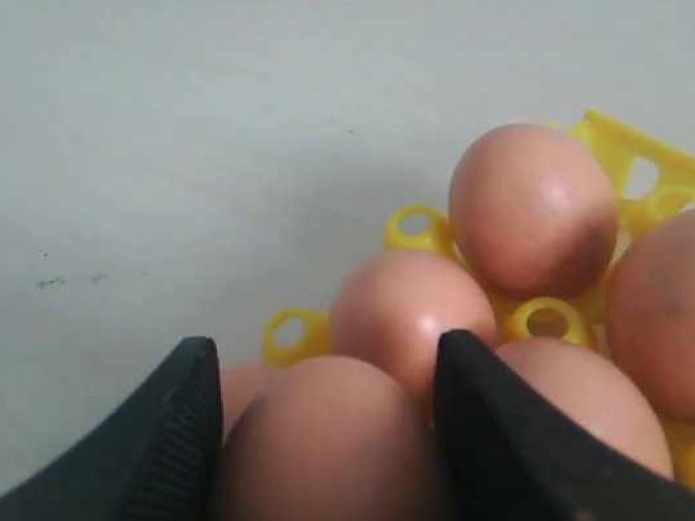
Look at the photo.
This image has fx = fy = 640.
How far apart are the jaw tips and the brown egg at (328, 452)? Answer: 2.9 cm.
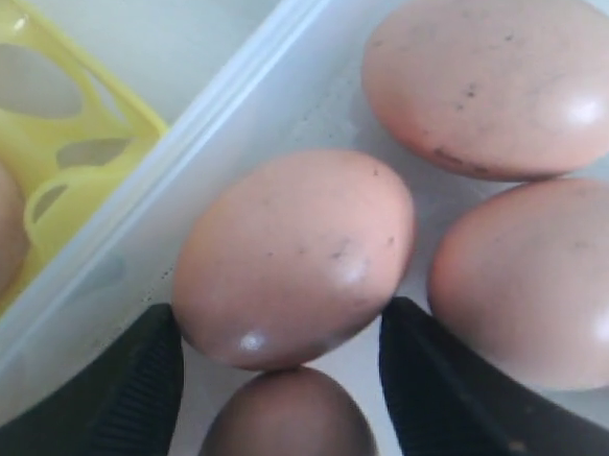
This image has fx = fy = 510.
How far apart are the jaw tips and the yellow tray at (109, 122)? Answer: 7.0 cm.
